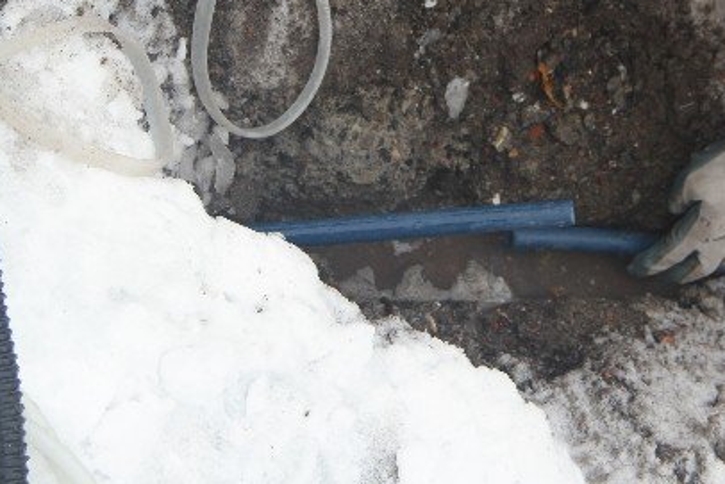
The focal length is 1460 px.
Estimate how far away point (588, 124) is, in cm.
186.4
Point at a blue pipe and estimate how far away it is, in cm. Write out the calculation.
Position in the image: (424, 222)
Opposite edges: (256, 229), (574, 215)
Apparent size = √((574 - 256)² + (229 - 215)²) = 318 px
Physical size ≈ 37.3 cm
Depth = focal length × physical size / apparent size = 1460 × 37.3 / 318 = 171.3 cm
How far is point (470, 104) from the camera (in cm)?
179.5
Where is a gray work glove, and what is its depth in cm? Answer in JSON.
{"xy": [713, 213], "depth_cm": 178.8}
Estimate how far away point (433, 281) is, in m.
1.834
